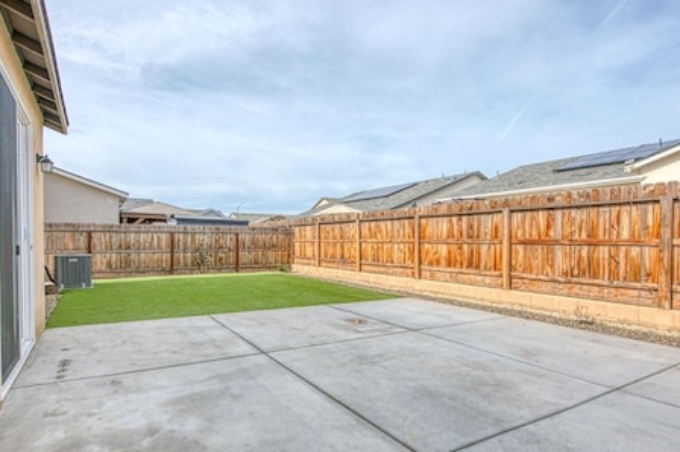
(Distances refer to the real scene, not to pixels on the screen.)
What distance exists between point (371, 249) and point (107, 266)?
8.83 metres

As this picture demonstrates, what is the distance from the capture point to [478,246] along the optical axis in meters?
8.40

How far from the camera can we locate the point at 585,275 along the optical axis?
6688mm

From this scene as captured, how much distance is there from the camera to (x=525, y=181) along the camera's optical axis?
15.1 meters

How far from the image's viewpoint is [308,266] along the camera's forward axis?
14.3 meters

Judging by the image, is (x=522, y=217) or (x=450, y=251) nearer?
(x=522, y=217)

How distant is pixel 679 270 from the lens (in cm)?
568

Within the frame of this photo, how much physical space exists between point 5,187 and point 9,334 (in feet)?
4.41

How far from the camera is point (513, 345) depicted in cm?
503

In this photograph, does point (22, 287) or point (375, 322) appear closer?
point (22, 287)

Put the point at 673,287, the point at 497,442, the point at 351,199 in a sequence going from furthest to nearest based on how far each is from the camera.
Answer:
the point at 351,199 > the point at 673,287 > the point at 497,442

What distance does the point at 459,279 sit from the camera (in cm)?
873

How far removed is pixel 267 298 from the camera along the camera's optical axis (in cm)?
858

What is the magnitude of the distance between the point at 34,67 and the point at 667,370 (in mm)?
7575

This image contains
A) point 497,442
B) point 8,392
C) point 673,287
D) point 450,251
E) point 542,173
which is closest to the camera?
point 497,442

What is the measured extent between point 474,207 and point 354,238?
4321mm

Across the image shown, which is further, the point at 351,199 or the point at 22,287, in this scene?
the point at 351,199

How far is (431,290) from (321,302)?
2821 millimetres

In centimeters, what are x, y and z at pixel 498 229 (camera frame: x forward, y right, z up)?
(803, 312, -11)

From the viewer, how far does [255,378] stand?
3.61 meters

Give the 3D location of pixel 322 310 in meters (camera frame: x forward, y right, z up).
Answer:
(7.23, -0.34, -1.59)

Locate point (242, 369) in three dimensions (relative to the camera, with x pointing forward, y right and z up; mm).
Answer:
(3855, -993, -1459)

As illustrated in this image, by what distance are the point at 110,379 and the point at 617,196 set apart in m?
7.25
